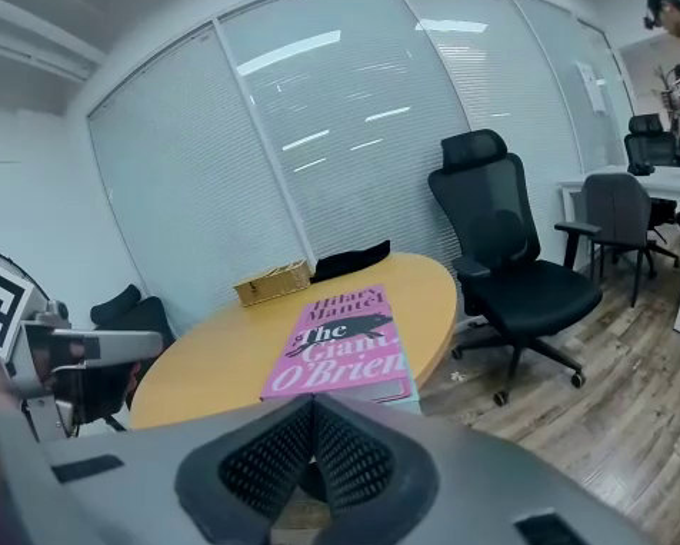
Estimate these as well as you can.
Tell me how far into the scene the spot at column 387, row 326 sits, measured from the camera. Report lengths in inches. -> 10.3 inches
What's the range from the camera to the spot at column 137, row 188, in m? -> 0.899 meters
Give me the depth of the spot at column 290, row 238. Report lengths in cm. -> 107.0 centimeters
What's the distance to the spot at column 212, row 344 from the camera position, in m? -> 0.557 meters
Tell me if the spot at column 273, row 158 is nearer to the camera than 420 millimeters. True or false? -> False
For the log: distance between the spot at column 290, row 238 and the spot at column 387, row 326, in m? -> 0.899 meters
